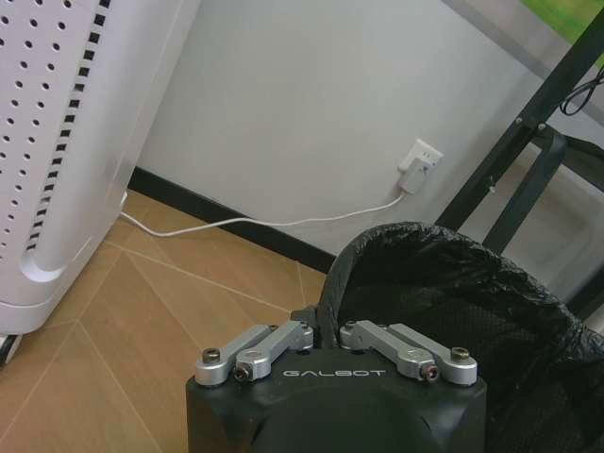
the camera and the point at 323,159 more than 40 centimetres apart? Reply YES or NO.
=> YES.
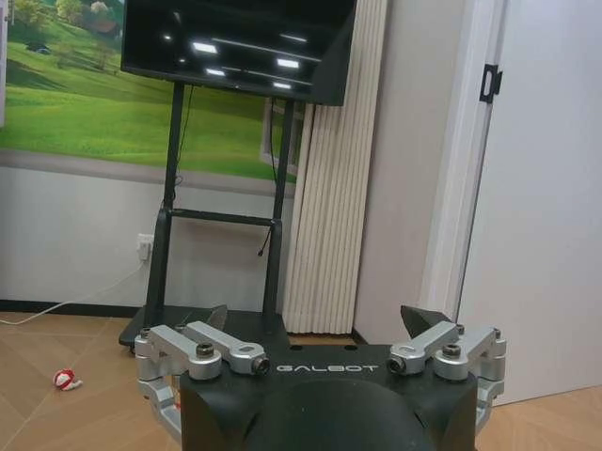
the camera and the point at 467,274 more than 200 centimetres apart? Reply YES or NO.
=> NO.
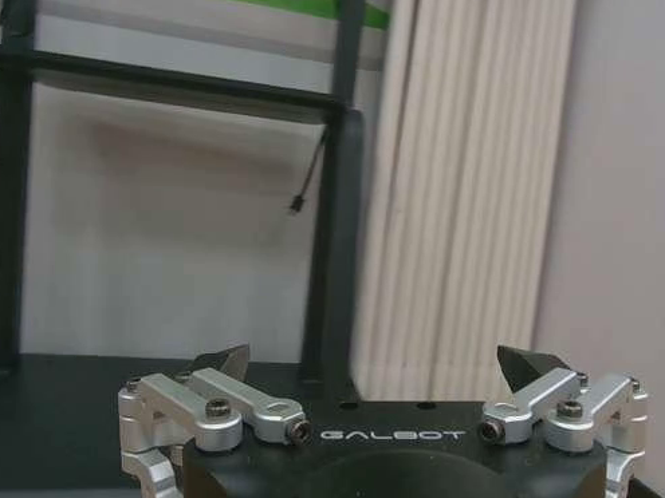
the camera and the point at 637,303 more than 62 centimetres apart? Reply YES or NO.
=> YES.
